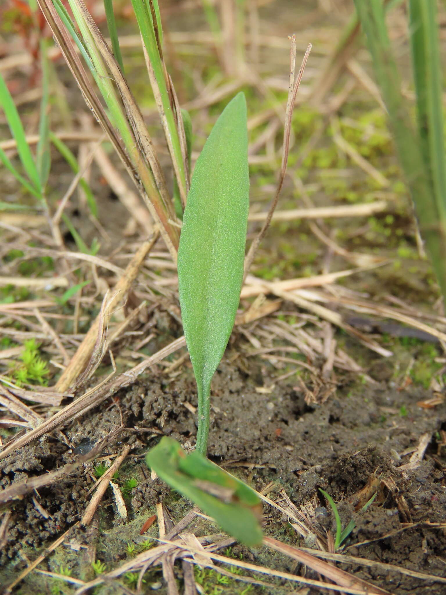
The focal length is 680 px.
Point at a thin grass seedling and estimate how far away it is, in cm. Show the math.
Pixel: (339, 528)
Endpoints: (329, 494), (336, 551)
Size in pixels = √((336 - 329)² + (551 - 494)²) = 57 px
Physical size ≈ 1.1 cm
Distance = focal length × physical size / size in pixels = 680 × 1.1 / 57 = 13.1 cm
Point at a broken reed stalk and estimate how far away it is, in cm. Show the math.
Pixel: (284, 149)
Endpoints: (243, 279), (295, 35)
Size in pixels = √((295 - 243)² + (279 - 35)²) = 249 px
Physical size ≈ 4.9 cm
Distance = focal length × physical size / size in pixels = 680 × 4.9 / 249 = 13.4 cm
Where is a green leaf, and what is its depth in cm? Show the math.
Pixel: (213, 250)
Endpoints: (199, 450), (240, 93)
Size in pixels = √((240 - 199)² + (450 - 93)²) = 359 px
Physical size ≈ 7.0 cm
Distance = focal length × physical size / size in pixels = 680 × 7.0 / 359 = 13.3 cm
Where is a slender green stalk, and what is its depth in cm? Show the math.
Pixel: (44, 121)
Endpoints: (43, 188), (44, 40)
Size in pixels = √((44 - 43)² + (188 - 40)²) = 148 px
Physical size ≈ 3.8 cm
Distance = focal length × physical size / size in pixels = 680 × 3.8 / 148 = 17.5 cm
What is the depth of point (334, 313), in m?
0.174
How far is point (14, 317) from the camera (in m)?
0.170
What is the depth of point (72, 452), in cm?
14.0
